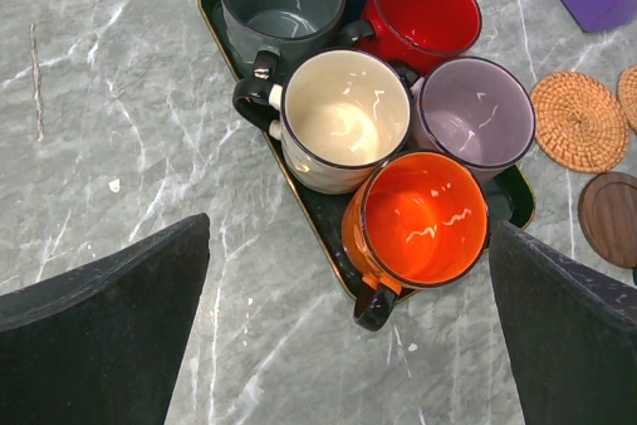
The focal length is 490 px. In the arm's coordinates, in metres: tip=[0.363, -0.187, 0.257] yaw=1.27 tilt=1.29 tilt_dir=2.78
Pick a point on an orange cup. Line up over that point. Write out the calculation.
Orange cup: at (415, 221)
Spot straight below the gripper: (289, 317)
Error right in the image ≈ 0.092 m
Error up in the image ≈ 0.075 m
Image right, in the arm's axes = (cos(yaw), sin(yaw)) = (cos(1.27), sin(1.27)) = (0.296, 0.955)
Image up, in the arm's axes = (-sin(yaw), cos(yaw)) = (-0.955, 0.296)
Move = error right × image right + error up × image up = 0.092 × (0.296, 0.955) + 0.075 × (-0.955, 0.296) = (-0.044, 0.110) m
New position = tip + move = (0.363, -0.187) + (-0.044, 0.110) = (0.319, -0.077) m
Distance to move = √((-0.044)² + 0.110²) = 0.118 m
Lined up to begin with (within 0.02 m)? 0.118 ≥ 0.02, so no
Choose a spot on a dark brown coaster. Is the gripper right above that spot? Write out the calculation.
Dark brown coaster: at (618, 206)
Spot straight below the gripper: (289, 317)
Error right in the image ≈ 0.289 m
Error up in the image ≈ 0.107 m
Image right, in the arm's axes = (cos(yaw), sin(yaw)) = (cos(1.27), sin(1.27)) = (0.296, 0.955)
Image up, in the arm's axes = (-sin(yaw), cos(yaw)) = (-0.955, 0.296)
Move = error right × image right + error up × image up = 0.289 × (0.296, 0.955) + 0.107 × (-0.955, 0.296) = (-0.017, 0.308) m
New position = tip + move = (0.363, -0.187) + (-0.017, 0.308) = (0.346, 0.121) m
Distance to move = √((-0.017)² + 0.308²) = 0.308 m
Lined up (within 0.02 m)? 0.308 ≥ 0.02, so no
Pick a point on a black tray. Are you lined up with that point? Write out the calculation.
Black tray: at (510, 196)
Spot straight below the gripper: (289, 317)
Error right in the image ≈ 0.183 m
Error up in the image ≈ 0.107 m
Image right, in the arm's axes = (cos(yaw), sin(yaw)) = (cos(1.27), sin(1.27)) = (0.296, 0.955)
Image up, in the arm's axes = (-sin(yaw), cos(yaw)) = (-0.955, 0.296)
Move = error right × image right + error up × image up = 0.183 × (0.296, 0.955) + 0.107 × (-0.955, 0.296) = (-0.048, 0.206) m
New position = tip + move = (0.363, -0.187) + (-0.048, 0.206) = (0.315, 0.019) m
Distance to move = √((-0.048)² + 0.206²) = 0.212 m
Lined up (within 0.02 m)? 0.212 ≥ 0.02, so no
